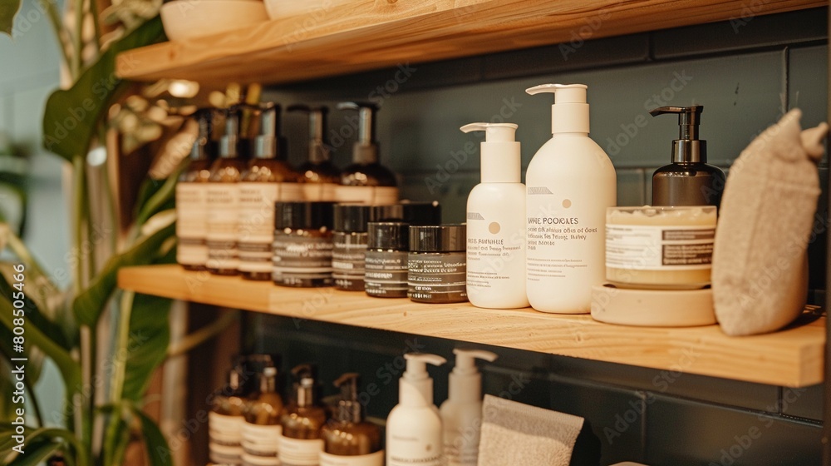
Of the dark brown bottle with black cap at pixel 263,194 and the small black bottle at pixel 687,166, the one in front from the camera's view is the small black bottle.
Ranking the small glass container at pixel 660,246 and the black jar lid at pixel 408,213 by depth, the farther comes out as the black jar lid.
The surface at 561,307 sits 1071 mm from the camera.
